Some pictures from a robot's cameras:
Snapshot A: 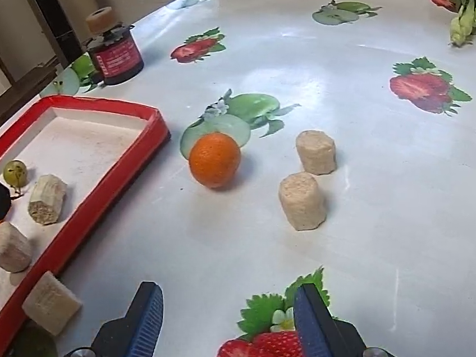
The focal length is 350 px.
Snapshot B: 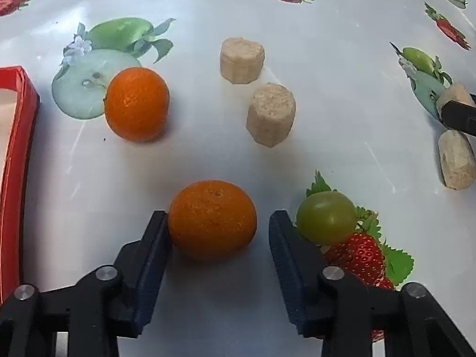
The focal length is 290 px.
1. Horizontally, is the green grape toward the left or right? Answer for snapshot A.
Left
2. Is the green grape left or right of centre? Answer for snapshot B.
Right
